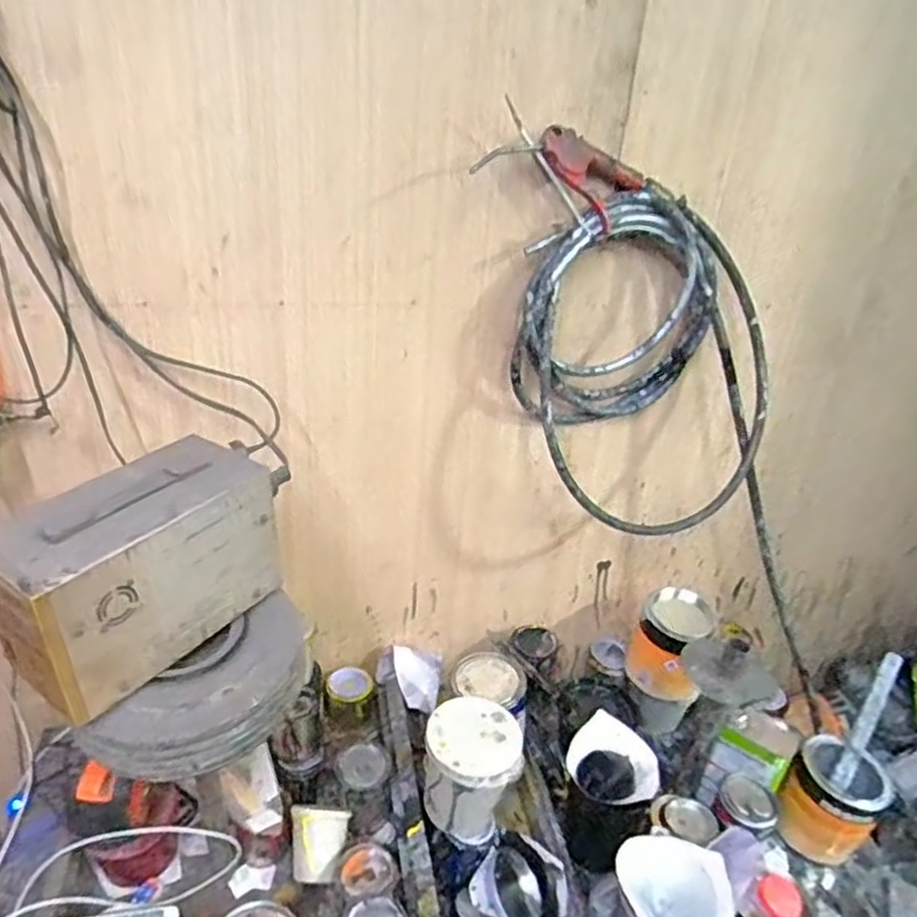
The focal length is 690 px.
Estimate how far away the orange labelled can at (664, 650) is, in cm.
105.8
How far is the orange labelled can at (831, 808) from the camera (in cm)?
94.6
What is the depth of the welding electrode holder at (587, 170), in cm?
79.4
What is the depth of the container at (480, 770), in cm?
85.1
